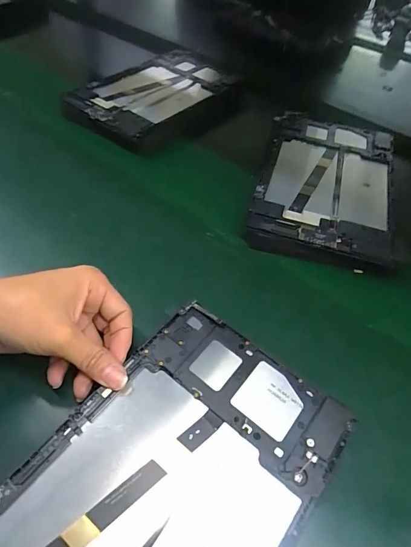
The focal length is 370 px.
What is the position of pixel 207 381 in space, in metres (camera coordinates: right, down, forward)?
(0.001, 0.076, 0.260)

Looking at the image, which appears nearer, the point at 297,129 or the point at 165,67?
the point at 297,129

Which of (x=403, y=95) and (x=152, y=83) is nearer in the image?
(x=152, y=83)

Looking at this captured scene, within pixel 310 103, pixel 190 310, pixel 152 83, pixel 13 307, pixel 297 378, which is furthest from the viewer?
pixel 310 103

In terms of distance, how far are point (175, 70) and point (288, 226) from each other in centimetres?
36.4

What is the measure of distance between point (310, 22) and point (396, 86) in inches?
11.89

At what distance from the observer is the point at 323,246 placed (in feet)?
1.160

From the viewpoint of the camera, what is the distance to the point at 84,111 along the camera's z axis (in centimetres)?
47.4

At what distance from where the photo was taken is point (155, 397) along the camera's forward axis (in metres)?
0.393

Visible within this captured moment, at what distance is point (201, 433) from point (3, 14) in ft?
3.076

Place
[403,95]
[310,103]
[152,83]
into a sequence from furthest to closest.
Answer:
[403,95] → [310,103] → [152,83]

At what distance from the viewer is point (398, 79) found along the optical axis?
76.1 cm

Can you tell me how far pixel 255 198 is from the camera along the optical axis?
15.51 inches

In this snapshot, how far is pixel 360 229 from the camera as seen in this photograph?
1.226 ft

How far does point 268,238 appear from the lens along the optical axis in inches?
14.32

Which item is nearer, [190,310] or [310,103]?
[190,310]

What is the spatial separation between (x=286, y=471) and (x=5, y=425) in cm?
19.8

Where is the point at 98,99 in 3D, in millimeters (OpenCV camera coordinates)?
(-145, -236, 498)

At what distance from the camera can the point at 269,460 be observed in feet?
0.761

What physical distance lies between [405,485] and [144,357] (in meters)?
0.197

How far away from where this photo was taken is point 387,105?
0.738 metres

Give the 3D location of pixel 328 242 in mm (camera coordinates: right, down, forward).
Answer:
(119, -30, 357)

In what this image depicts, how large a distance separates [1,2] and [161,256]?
0.737 metres
